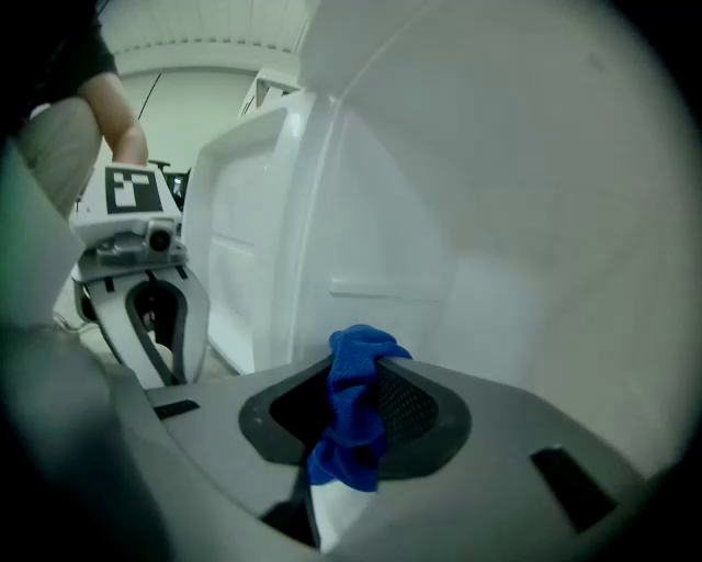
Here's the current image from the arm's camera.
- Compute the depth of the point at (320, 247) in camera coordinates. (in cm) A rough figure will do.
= 12
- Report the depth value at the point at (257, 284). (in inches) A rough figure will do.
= 6
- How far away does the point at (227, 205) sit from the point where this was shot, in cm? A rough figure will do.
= 21
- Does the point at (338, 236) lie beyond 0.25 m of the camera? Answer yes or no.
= no
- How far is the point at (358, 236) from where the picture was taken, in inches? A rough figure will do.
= 5
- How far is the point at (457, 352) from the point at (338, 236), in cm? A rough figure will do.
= 18
